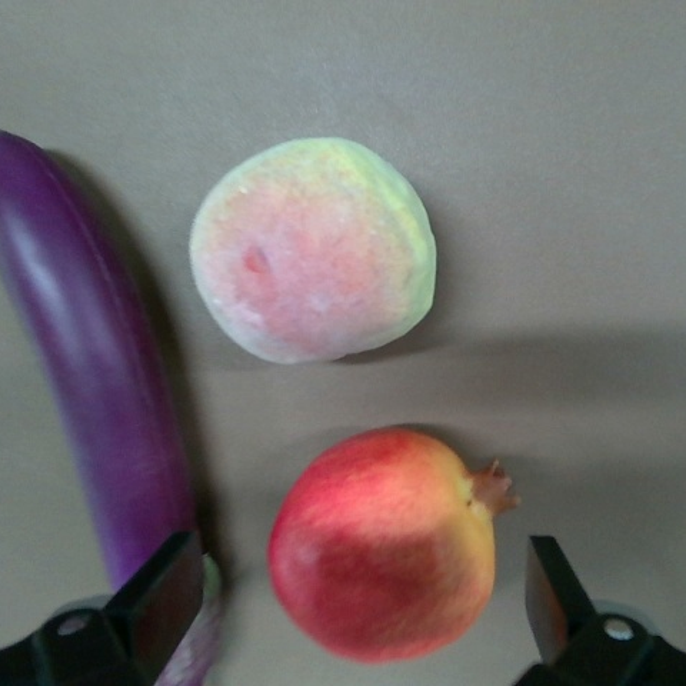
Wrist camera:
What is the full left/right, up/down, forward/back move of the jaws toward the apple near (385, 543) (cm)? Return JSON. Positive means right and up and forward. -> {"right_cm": 0.5, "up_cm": 0.0, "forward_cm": 0.2}
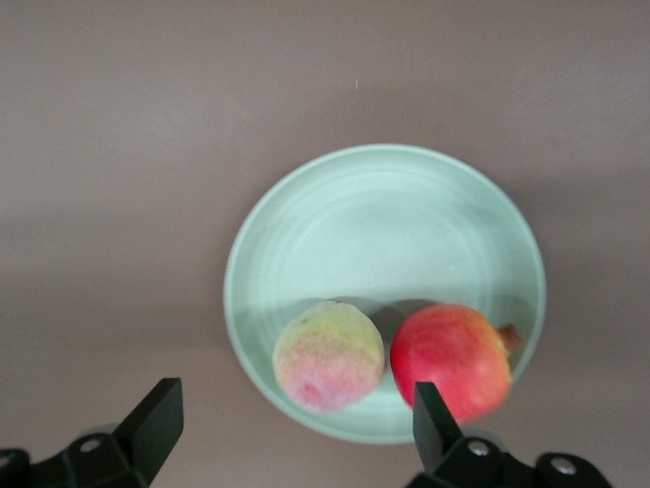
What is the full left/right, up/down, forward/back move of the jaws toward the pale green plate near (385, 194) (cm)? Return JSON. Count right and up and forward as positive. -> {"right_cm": 5.3, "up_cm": 8.2, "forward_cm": 12.8}
